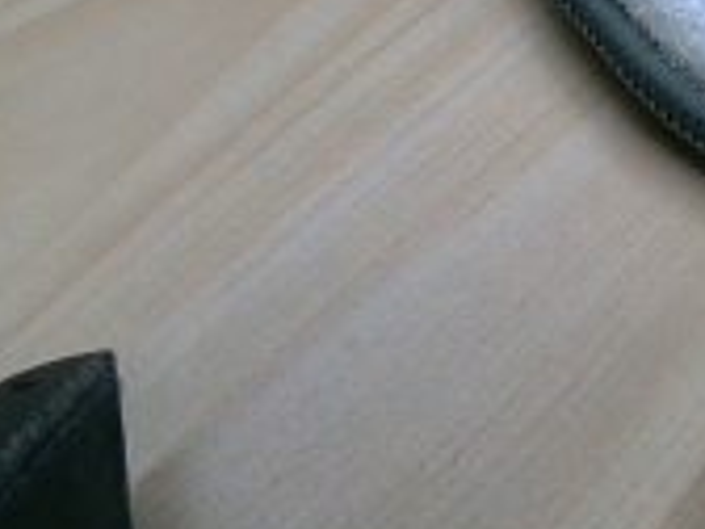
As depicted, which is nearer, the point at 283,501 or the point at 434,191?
the point at 283,501

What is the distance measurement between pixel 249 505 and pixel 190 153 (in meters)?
0.053

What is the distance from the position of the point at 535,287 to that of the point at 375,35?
50mm

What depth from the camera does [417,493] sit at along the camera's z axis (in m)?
0.106

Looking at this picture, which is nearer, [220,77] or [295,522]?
[295,522]

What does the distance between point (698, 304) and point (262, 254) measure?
0.192 ft

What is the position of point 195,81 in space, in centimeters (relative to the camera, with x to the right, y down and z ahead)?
(-2.3, -2.7, 14.1)

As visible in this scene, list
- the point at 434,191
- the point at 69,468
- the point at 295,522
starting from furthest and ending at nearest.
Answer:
the point at 434,191 → the point at 295,522 → the point at 69,468

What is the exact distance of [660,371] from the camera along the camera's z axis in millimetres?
114

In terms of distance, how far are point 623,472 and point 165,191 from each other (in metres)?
0.072

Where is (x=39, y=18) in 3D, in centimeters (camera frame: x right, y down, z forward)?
(-4.9, -3.8, 15.0)

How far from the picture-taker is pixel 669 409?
0.364ft

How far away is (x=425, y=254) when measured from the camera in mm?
123

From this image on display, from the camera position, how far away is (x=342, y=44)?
0.144m

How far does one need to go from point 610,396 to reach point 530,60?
56 mm

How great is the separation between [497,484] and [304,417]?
0.025 m

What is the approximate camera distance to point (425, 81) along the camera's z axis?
13.9 centimetres

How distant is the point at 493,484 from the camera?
0.107 meters

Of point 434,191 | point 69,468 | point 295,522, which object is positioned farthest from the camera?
point 434,191

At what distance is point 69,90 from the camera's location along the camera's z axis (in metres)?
0.141

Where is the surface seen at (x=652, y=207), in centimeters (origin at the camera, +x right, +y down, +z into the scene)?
(4.2, -0.8, 12.7)

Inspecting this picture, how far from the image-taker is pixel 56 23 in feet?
0.490

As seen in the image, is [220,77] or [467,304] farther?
[220,77]
